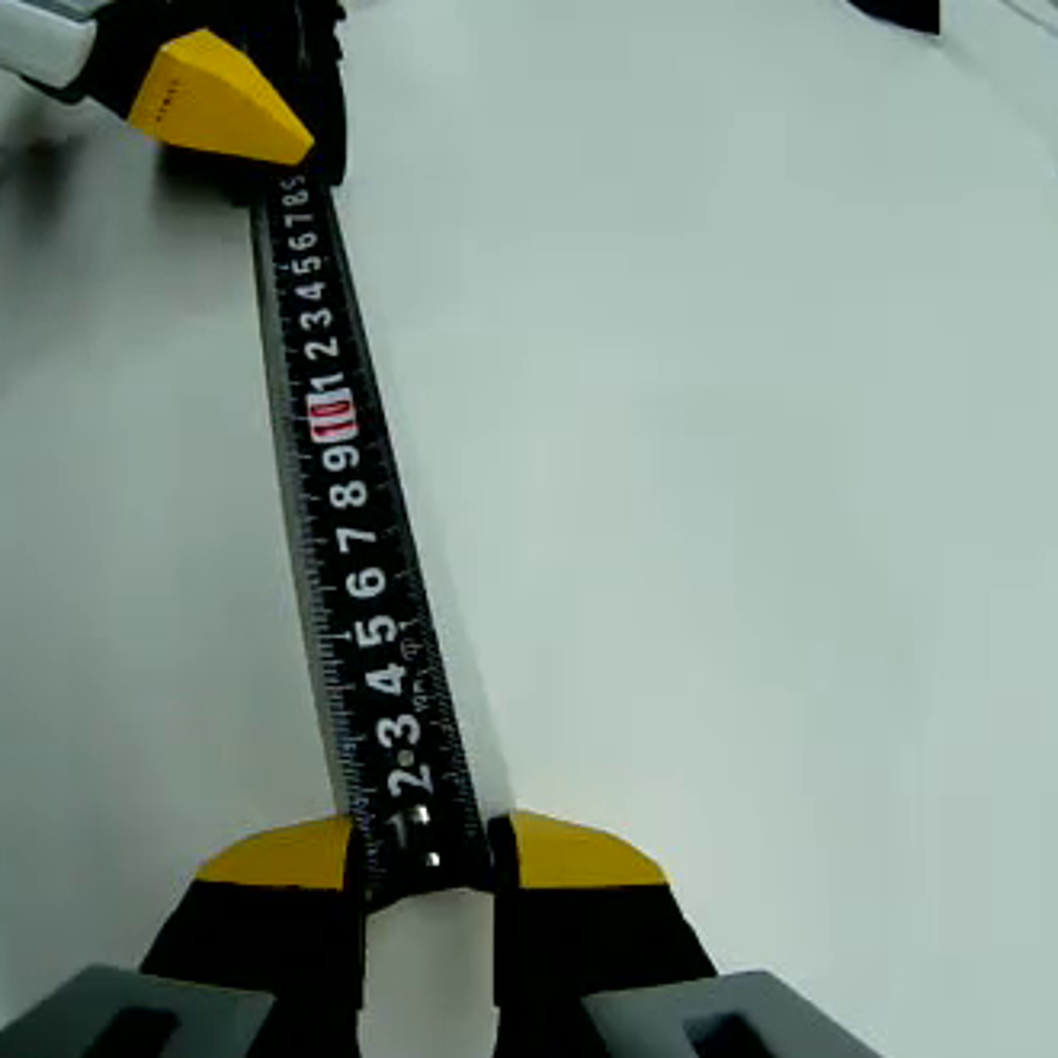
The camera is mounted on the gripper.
What depth does the camera see the black tape measure at? (in centimetres) Answer: 11.5
In the real world, how wide is the black tape measure? (in centimetres) Answer: 2.2
